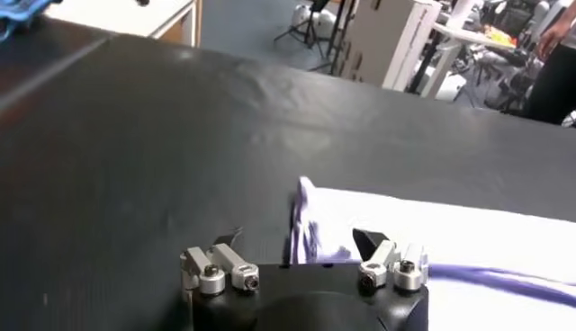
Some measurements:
(1) How far back from the lens is the spot at pixel [169, 279]?
Solution: I'd say 21.1 cm.
(2) Farther one, the spot at pixel [490, 129] or the spot at pixel [304, 133]?
Solution: The spot at pixel [490, 129], I'd say.
(3) What's the distance from my viewpoint to the spot at pixel [455, 15]?
Solution: The spot at pixel [455, 15] sits about 124.6 cm away.
(4) I'd like the distance from the camera to the spot at pixel [515, 127].
Solution: I'd say 57.0 cm.
(5) Looking at this photo, what's the depth of the spot at pixel [277, 174]?
Solution: The camera is 31.9 cm from the spot at pixel [277, 174].
